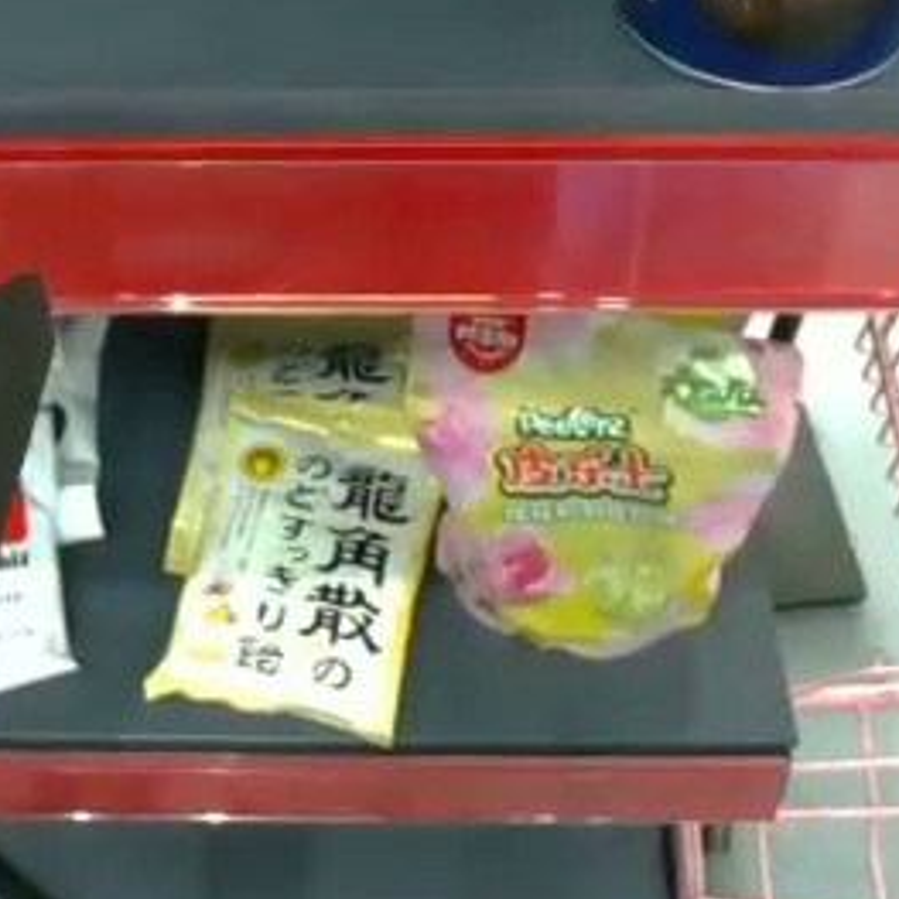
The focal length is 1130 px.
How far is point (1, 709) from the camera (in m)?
0.59
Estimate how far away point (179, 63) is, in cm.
25.4
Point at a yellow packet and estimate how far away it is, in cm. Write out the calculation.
Pixel: (299, 593)
Edges: (268, 713), (332, 405)
Apparent size = sqrt((332 - 268)**2 + (713 - 405)**2) = 315 px
Real size ~ 18.0 cm
Depth = focal length * real size / apparent size = 1130 * 18.0 / 315 = 64.6 cm
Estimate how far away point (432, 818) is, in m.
0.59
